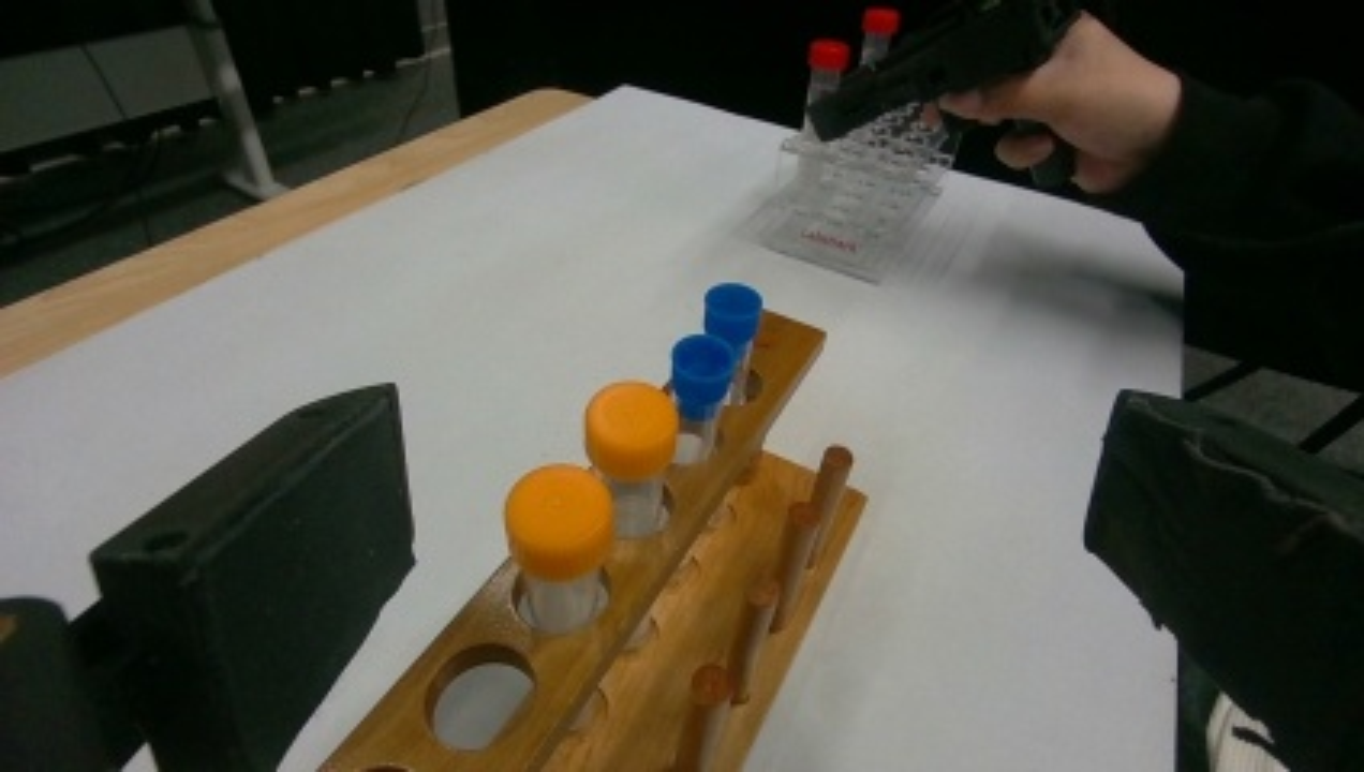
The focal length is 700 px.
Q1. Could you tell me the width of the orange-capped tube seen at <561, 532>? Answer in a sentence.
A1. I'd estimate 1.8 centimetres.

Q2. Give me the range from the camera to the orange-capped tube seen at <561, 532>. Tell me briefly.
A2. Approximately 13.0 centimetres.

